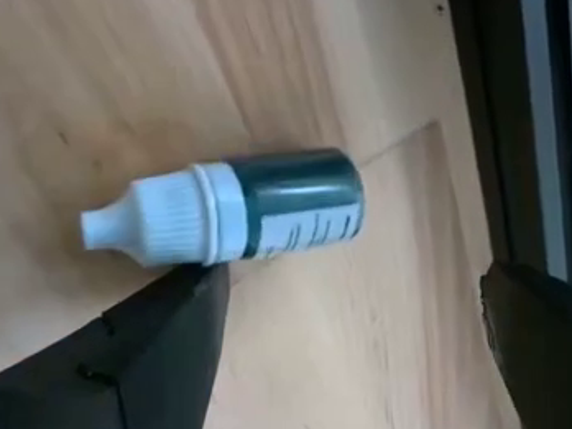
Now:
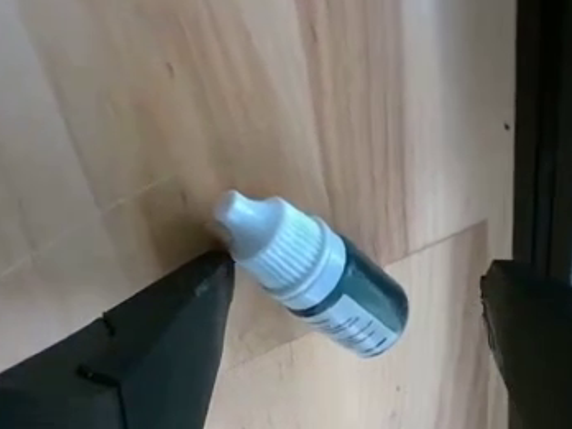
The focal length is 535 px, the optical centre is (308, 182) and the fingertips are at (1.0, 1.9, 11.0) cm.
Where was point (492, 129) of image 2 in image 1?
[422, 16]
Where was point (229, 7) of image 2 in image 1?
out of view
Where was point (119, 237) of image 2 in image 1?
out of view
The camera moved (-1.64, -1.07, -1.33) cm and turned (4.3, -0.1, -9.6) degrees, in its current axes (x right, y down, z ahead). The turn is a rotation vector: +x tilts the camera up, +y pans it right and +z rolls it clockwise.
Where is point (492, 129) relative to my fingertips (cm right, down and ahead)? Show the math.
Match in image 1: (422, 16)
Lens distortion: small
Without the rotation = (422, 16) rotated by (-4.3, 0.1, 9.6) degrees = (443, 80)
Disparity in x = 443 - 492 = -49 px
Pixels from centre = 443 - 308 = 135 px
Depth = (focal length * move right - pixels from centre * move ahead) / disparity = (535 * (-1.64) - 135 * (-1.33)) / (-49) = (-877.4 - (-179.55)) / (-49) = -697.85 / (-49) = 14.2 cm
Right of the camera = (x - centre x) * depth / focal length = (492 - 308) * 14.2 / 535 = 4.9 cm
Down from the camera = (y - centre y) * depth / focal length = (129 - 182) * 14.2 / 535 = -1.4 cm
From the fingertips = (right, down, depth) - fingertips = (4.9, -1.4, 14.2) - (1.0, 1.9, 11.0) = (3.9, -3.3, 3.2) cm
Between the fingers? no
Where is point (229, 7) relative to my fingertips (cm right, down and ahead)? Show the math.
Match in image 1: out of view, so can't triangulate
Depth ≈ 9.6 cm
Right of the camera = (x - centre x) * depth / focal length = (229 - 308) * 9.6 / 535 = -1.4 cm
Down from the camera = (y - centre y) * depth / focal length = (7 - 182) * 9.6 / 535 = -3.1 cm
From the fingertips = (right, down, depth) - fingertips = (-1.4, -3.1, 9.6) - (1.0, 1.9, 11.0) = (-2.4, -5.0, -1.4) cm
Between the fingers? no
